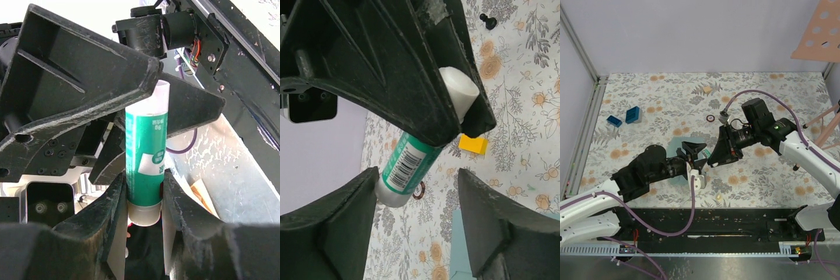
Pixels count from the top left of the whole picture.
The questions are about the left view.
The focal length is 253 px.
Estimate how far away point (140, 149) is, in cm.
11.4
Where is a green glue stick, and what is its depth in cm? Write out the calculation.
Pixel: (146, 146)
Edge pixels: (126, 151), (164, 154)
Apparent span = sqrt((164 - 126)^2 + (154 - 151)^2) = 38 px
True span: about 1.8 cm
Distance from the camera = focal length * true span / apparent span = 253 * 1.8 / 38 = 12.0 cm
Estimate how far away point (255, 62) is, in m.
0.37
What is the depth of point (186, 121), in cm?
14.3
